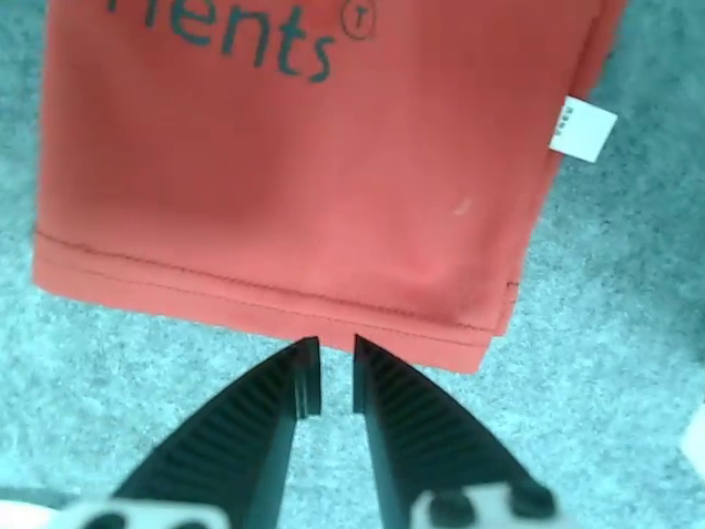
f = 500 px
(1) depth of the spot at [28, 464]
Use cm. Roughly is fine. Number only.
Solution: 19
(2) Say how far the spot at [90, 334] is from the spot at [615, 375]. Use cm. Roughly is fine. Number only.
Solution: 19
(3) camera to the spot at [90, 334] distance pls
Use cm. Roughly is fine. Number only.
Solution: 17
